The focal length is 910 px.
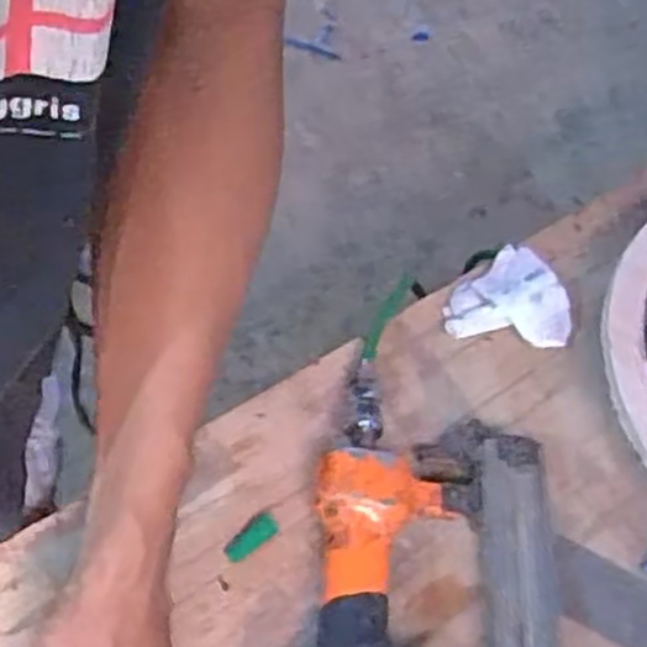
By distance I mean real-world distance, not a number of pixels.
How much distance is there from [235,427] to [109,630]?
0.18 meters

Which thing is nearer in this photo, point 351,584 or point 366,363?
point 351,584

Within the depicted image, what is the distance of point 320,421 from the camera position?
1.852ft

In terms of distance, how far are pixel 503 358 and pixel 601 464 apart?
0.09m

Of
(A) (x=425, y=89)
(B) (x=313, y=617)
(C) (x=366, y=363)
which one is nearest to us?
(B) (x=313, y=617)

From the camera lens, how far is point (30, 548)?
0.50 metres

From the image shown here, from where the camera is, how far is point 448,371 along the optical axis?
23.24 inches

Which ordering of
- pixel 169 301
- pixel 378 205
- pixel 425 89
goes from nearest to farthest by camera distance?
pixel 169 301
pixel 378 205
pixel 425 89

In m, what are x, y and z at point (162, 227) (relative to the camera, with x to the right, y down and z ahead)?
(-0.072, -0.043, 0.410)

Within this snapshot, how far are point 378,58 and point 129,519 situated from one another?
1471 millimetres

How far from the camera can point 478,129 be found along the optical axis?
5.431ft

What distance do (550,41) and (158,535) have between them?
1584 mm

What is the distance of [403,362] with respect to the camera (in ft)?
1.96

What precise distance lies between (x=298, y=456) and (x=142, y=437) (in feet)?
0.51

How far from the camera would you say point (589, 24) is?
1.82 m

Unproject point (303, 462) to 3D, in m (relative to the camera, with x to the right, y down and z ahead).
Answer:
(-0.012, 0.084, 0.548)

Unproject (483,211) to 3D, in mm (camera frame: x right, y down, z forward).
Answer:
(263, -183, 1515)

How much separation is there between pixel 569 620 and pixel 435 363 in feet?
0.58

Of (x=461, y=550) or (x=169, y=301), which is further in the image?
(x=461, y=550)

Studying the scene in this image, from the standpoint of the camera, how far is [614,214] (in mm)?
637

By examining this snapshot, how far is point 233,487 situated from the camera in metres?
0.54

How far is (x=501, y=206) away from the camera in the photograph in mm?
1528
